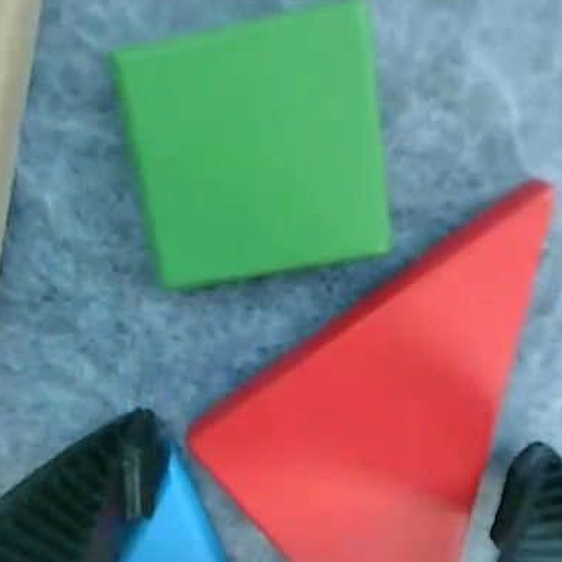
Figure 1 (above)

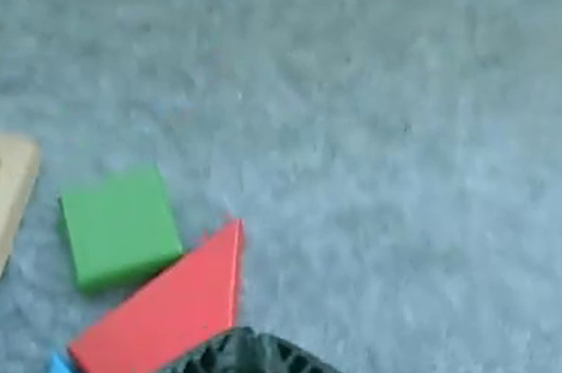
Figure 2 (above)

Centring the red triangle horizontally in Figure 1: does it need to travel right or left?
left
